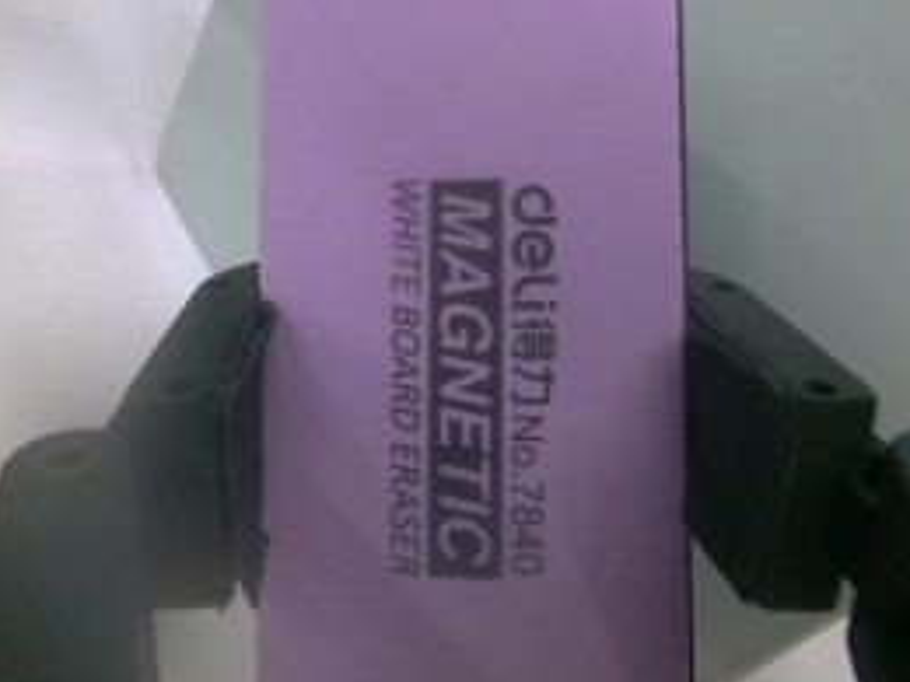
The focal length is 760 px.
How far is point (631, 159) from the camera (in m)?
0.079
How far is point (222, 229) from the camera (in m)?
0.231
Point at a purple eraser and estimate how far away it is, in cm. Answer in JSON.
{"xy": [474, 201], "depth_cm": 8.1}
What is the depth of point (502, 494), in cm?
7.8
